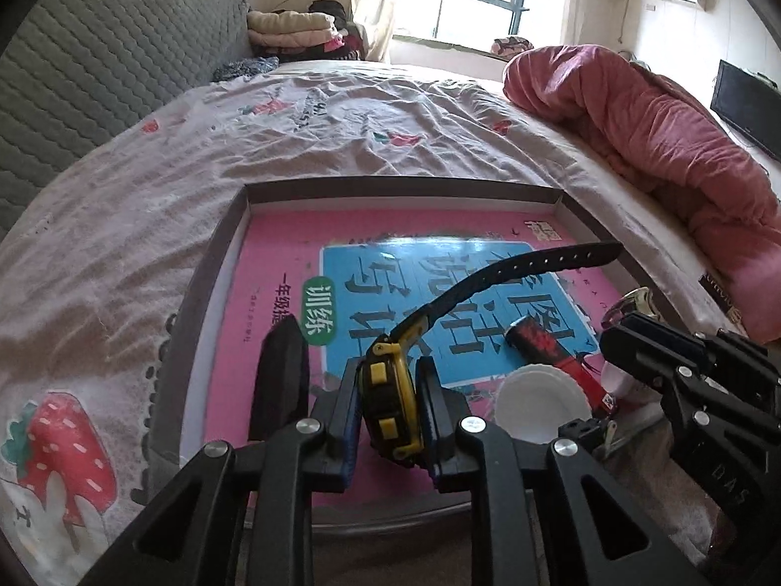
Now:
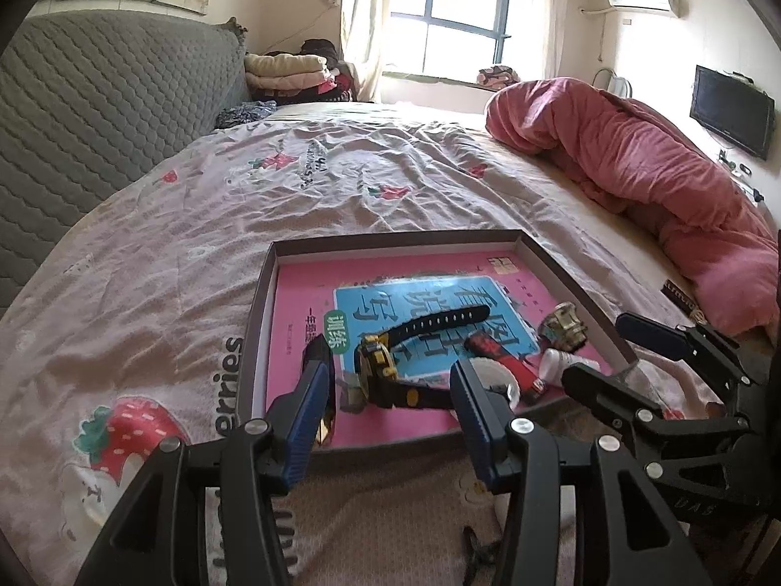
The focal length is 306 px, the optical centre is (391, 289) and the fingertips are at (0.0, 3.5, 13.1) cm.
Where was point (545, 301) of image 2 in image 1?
[598, 281]
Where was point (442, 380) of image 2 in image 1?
[476, 393]
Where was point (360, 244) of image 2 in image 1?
[360, 189]
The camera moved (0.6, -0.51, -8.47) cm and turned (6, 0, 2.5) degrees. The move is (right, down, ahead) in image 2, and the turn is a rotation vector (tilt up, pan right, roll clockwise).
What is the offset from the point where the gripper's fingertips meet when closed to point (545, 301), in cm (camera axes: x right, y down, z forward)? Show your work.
In image 1: (598, 281)
Lens distortion: too large to triangulate
Depth by eye ≈ 29.5 cm
Right of the camera ≈ 16.4 cm
Down from the camera ≈ 1.3 cm
Offset = (right, down, depth) − fingertips = (16.4, 1.3, 29.5) − (0.0, 3.5, 13.1) = (16.4, -2.2, 16.4) cm
If I closed now, would that point be between the fingertips? no
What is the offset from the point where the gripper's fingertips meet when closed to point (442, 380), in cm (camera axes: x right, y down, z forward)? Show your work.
In image 1: (476, 393)
Lens distortion: small
Corrected for the turn = (476, 393) rotated by (-6, 0, -2.5) degrees = (485, 426)
Parallax in y = 426 − 380 = 46 px
Pixels from centre = 426 − 289 = 137 px
Depth = (focal length × move down − pixels from centre × move ahead) ÷ parallax = (306 × (-0.51) − 137 × (-8.47)) ÷ 46 = (-156.06 − (-1160.39)) ÷ 46 = 1004.33 ÷ 46 = 21.8 cm
Right of the camera ≈ 3.7 cm
Down from the camera ≈ 6.7 cm
Offset = (right, down, depth) − fingertips = (3.7, 6.7, 21.8) − (0.0, 3.5, 13.1) = (3.7, 3.2, 8.7) cm
If I closed now, would that point be between the fingertips? no
